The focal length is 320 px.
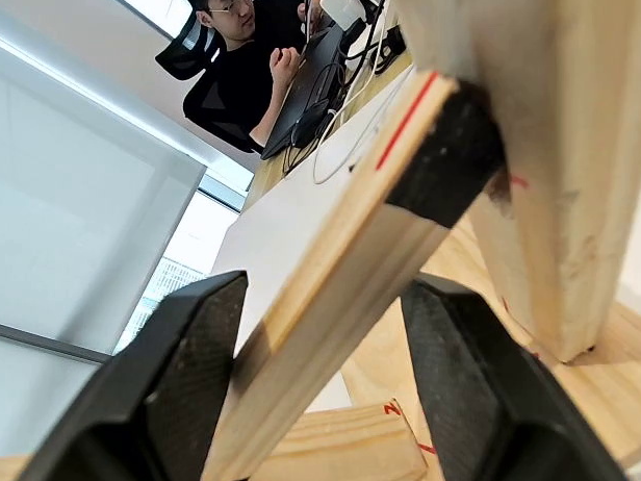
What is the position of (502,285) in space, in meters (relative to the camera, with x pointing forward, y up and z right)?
(0.136, -0.020, 0.078)

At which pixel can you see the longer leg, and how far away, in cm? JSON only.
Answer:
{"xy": [583, 146], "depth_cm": 5.5}

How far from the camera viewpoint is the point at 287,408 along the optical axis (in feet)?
0.297

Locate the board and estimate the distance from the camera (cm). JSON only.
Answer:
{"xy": [342, 448], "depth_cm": 13.6}

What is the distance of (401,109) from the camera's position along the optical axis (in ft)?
0.205

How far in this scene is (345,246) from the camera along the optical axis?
65 mm

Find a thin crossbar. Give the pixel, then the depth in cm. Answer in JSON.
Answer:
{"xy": [332, 271], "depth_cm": 6.7}

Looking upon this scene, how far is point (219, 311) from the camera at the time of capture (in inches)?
3.13

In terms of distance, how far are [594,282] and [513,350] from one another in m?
0.052

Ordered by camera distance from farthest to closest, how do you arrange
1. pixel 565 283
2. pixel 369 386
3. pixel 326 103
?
1. pixel 326 103
2. pixel 369 386
3. pixel 565 283

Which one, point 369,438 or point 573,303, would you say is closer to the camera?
point 573,303

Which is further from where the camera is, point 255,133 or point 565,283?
point 255,133

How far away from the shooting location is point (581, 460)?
0.042m

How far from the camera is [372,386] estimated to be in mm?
214

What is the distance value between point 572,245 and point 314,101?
0.627 m

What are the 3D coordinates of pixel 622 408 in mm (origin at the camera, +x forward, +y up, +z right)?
(119, -66, 119)

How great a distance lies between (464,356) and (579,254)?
4.3cm

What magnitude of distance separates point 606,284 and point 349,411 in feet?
0.385

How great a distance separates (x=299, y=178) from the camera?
549 mm

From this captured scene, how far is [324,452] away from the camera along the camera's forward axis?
0.131 meters
